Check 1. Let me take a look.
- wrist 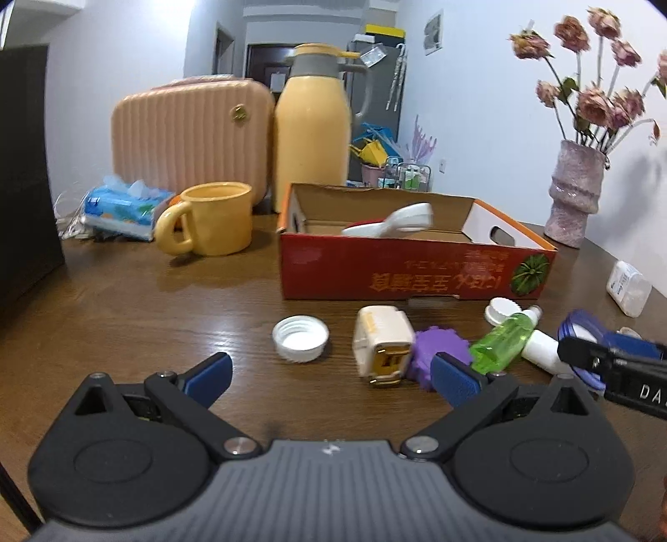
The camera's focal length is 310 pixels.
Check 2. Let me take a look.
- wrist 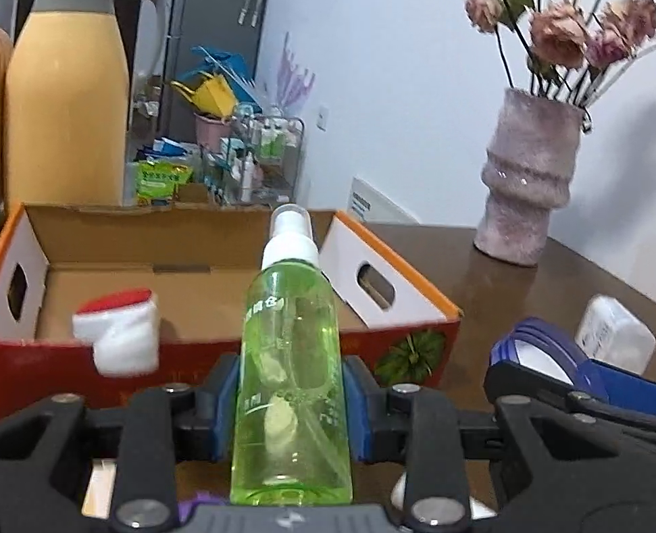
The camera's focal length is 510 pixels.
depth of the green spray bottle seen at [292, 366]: 132 mm
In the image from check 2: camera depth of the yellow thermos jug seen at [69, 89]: 421 mm
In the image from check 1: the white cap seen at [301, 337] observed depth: 241 mm
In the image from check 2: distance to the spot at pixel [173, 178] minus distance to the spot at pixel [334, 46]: 798 mm
